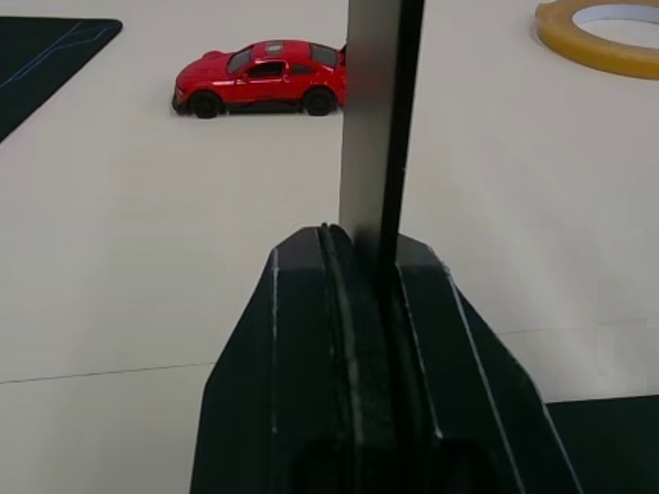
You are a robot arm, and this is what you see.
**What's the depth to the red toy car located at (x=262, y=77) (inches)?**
11.8 in from the camera.

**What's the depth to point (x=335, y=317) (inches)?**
2.7 in from the camera.

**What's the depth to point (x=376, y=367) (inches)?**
2.5 in from the camera.

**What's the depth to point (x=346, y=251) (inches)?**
3.1 in from the camera.

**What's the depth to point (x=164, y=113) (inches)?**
12.2 in from the camera.

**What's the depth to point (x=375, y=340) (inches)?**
2.6 in from the camera.

